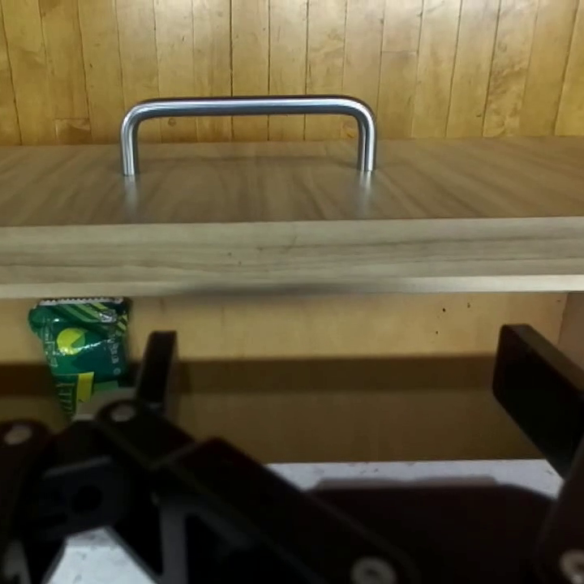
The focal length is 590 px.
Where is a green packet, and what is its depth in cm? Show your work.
Pixel: (78, 325)
Endpoints: (47, 362), (126, 331)
Apparent size = √((126 − 47)² + (362 − 331)²) = 85 px
Real size ≈ 4.3 cm
Distance = focal length × real size ÷ apparent size = 590 × 4.3 ÷ 85 = 29.8 cm
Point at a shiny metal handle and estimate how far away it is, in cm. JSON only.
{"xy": [276, 104], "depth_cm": 26.8}
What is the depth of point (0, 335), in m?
0.311
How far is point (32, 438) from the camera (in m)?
0.107
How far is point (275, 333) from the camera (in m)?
0.312
